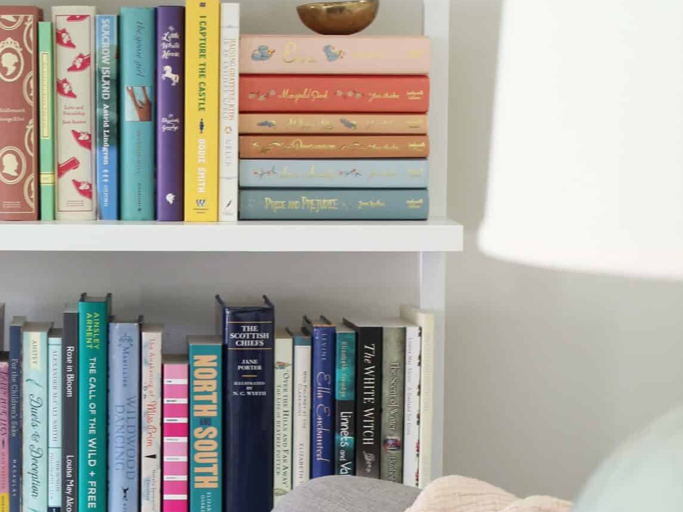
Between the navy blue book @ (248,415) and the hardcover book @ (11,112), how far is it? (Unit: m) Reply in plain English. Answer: A straight line from the hardcover book @ (11,112) to the navy blue book @ (248,415) would be 0.39 m long.
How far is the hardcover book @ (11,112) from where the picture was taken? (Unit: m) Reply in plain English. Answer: Seen from the camera, the hardcover book @ (11,112) lies at a depth of 2.25 m.
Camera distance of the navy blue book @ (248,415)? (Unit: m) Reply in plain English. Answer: The navy blue book @ (248,415) sits 2.32 m from the camera.
